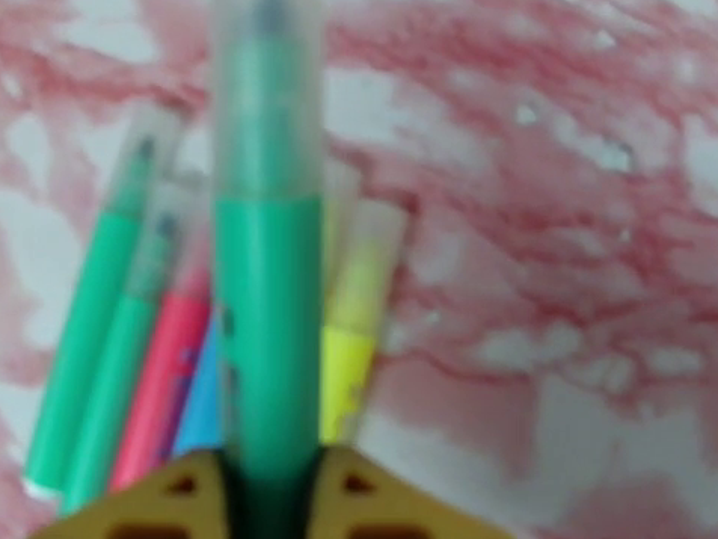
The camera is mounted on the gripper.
Would you mind estimating how wide the pale translucent cap at (359,292) is (m)? Answer in a sentence.
Answer:
For the pale translucent cap at (359,292), the width is 0.014 m.
what length is the pale translucent cap at (359,292)
In m, please. Answer in a sentence.
Answer:
Tip to tip, the pale translucent cap at (359,292) measures about 0.036 m.
how far between the pale translucent cap at (359,292) and the slim green marker pen at (121,352)
In m, please. Answer in a sentence.
Answer:
As the crow flies, the pale translucent cap at (359,292) to the slim green marker pen at (121,352) is 0.072 m.
Need depth of the pale translucent cap at (359,292) from the camera. In m, please. Answer in a sentence.
Answer:
From where the picture was taken, the pale translucent cap at (359,292) is about 0.165 m away.
